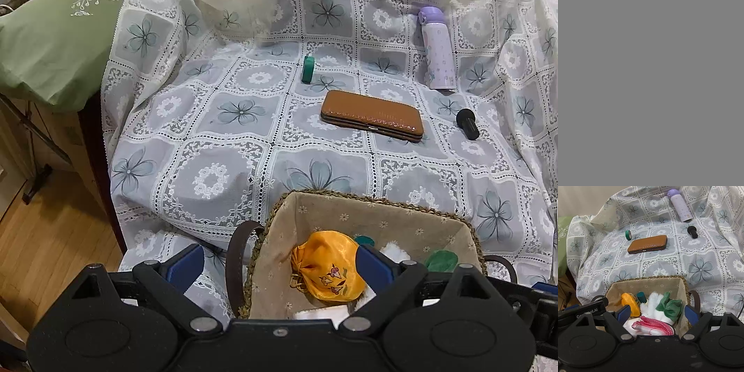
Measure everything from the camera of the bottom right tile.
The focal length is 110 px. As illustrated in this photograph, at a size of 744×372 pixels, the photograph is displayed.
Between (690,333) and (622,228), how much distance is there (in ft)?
2.265

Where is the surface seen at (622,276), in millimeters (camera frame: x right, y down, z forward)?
(-91, -9, 339)

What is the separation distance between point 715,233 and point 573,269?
666 mm

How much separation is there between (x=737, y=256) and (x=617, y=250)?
46.7 centimetres

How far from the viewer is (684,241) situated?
0.358 metres

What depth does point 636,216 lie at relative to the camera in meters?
0.538

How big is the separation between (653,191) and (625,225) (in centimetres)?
27.4

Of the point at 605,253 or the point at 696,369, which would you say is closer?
the point at 696,369

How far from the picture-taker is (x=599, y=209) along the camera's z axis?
0.528m

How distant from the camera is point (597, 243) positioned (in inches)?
23.95

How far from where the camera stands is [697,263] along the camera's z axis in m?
0.273

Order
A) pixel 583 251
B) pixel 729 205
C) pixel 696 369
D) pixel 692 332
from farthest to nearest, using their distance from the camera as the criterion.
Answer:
pixel 583 251 > pixel 729 205 > pixel 692 332 > pixel 696 369

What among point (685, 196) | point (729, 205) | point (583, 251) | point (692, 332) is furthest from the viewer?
point (583, 251)

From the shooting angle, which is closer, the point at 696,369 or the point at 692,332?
the point at 696,369

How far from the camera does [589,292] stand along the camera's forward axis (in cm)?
36.6

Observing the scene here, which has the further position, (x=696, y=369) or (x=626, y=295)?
(x=626, y=295)

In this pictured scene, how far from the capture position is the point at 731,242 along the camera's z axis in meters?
0.268

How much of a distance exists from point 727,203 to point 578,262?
0.756 m

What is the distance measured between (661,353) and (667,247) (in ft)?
1.159

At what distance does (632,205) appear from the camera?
0.473 meters

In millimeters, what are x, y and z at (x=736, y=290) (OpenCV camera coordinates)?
(227, 30, 218)

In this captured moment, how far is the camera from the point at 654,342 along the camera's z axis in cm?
5.2

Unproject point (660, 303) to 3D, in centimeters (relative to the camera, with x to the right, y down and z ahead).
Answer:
(2.4, 5.9, 25.6)
